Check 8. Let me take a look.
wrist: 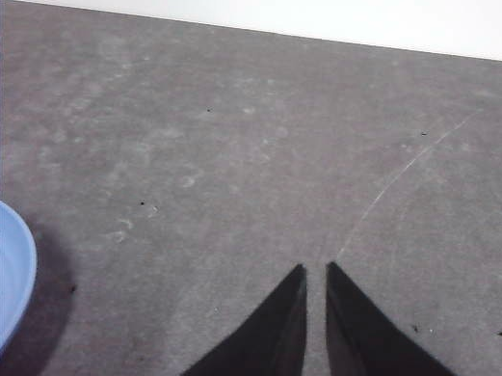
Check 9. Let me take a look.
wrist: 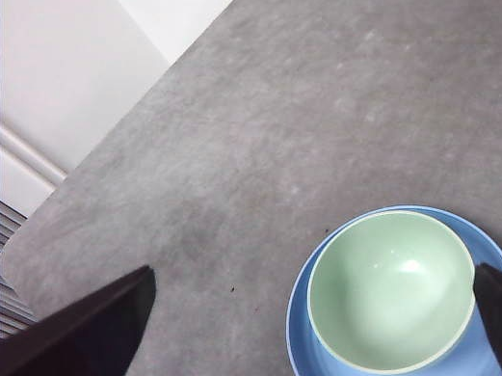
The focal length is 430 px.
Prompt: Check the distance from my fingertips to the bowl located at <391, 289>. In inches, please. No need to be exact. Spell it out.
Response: eleven inches

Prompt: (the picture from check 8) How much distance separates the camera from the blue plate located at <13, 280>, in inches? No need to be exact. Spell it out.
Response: nine inches

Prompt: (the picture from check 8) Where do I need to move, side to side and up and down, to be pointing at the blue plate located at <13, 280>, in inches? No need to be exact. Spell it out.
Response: left seven inches, down three inches

